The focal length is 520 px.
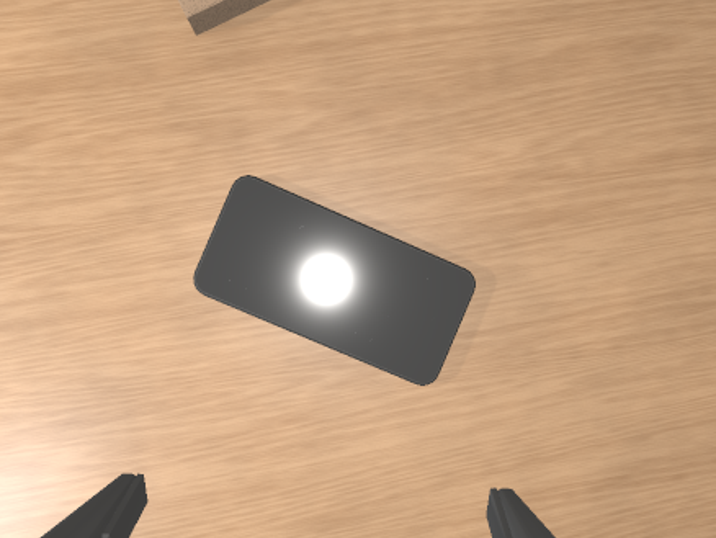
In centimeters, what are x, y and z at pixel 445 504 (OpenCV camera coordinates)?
(5.2, 14.0, 30.7)

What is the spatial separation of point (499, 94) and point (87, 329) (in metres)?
0.28

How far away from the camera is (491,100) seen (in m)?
0.31

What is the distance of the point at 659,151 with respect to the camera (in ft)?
1.05

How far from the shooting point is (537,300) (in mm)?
313

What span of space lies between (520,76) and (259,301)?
20.4 centimetres

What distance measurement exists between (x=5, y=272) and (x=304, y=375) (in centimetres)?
17.8

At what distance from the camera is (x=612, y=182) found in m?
0.32

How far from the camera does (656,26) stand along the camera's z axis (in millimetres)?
321

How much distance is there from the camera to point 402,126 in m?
0.31

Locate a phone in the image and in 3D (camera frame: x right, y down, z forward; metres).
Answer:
(334, 280), at (-0.014, 0.007, 0.297)

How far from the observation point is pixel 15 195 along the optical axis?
0.965ft

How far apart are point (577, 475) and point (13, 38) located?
41.3cm

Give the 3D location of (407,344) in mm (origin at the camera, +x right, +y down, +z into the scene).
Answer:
(29, 43, 299)

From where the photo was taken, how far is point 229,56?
30.4 centimetres

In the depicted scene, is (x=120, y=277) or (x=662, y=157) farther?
(x=662, y=157)
